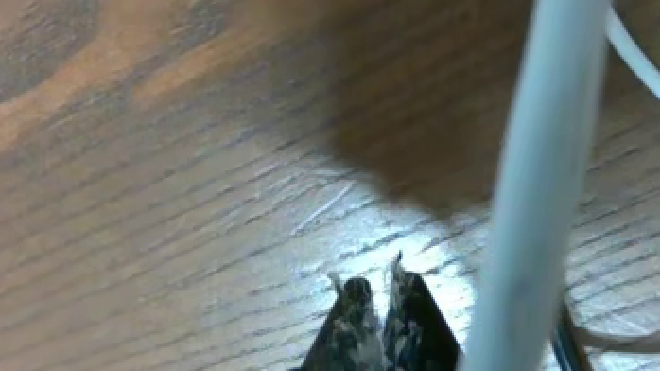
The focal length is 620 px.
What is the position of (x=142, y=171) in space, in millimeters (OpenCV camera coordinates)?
(-39, -3, 130)

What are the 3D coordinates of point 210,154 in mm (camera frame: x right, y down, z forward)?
(-24, -6, 124)

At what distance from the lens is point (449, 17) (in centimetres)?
10.3

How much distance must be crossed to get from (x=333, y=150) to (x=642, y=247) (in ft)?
0.192

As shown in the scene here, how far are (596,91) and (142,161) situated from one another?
0.089 metres

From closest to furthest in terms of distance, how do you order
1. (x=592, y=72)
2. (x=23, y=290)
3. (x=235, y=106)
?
(x=592, y=72) < (x=235, y=106) < (x=23, y=290)

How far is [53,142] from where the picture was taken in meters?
0.134

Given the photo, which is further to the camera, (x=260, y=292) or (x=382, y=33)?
(x=260, y=292)

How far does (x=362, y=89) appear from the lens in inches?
4.40

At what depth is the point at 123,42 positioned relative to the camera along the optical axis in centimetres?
12.1

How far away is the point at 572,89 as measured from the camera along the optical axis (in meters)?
0.101

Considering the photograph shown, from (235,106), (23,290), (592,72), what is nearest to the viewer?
(592,72)

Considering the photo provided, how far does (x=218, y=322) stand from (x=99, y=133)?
4.7cm

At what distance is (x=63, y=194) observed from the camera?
13.7 cm

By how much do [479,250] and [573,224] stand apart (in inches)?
0.71

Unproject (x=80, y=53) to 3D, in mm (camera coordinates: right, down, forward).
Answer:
(-50, -27, 125)

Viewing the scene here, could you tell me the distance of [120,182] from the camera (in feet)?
0.434

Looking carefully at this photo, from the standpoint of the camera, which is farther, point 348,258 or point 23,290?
point 23,290

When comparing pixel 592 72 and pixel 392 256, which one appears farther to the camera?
pixel 392 256

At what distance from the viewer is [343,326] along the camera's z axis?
80mm

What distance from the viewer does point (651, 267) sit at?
0.109 meters

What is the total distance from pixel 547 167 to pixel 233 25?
63mm

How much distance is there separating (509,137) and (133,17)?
0.075 meters
